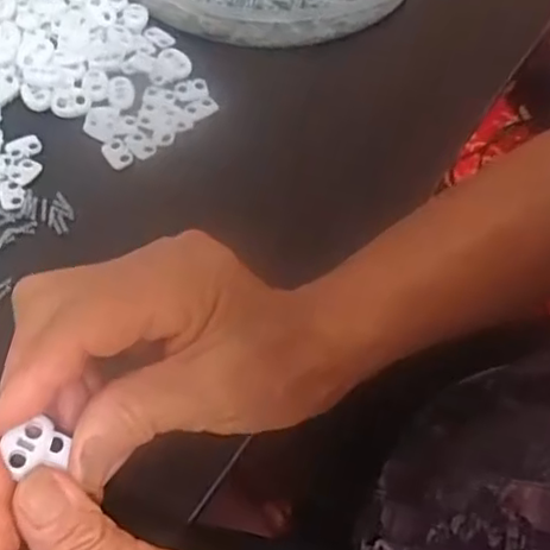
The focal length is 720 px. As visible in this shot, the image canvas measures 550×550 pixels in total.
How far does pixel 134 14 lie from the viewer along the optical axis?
42.2 cm

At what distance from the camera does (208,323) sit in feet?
0.730

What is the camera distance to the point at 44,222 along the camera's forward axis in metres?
0.349

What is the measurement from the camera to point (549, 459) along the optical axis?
1.160ft

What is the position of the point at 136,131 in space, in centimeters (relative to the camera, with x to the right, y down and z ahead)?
(-7.8, -7.8, 38.6)

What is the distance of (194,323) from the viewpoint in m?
0.221

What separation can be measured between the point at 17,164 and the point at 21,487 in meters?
0.207

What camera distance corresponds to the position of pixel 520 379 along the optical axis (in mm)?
410

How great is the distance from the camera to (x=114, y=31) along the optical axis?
16.35 inches

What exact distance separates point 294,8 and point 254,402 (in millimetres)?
295

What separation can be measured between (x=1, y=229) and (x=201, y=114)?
0.128 meters

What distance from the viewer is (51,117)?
0.380 metres

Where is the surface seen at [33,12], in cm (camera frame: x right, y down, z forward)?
(-14.6, -15.7, 41.7)

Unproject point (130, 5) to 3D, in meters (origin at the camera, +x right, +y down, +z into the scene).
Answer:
(-0.090, -0.162, 0.429)

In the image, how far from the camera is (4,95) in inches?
15.05
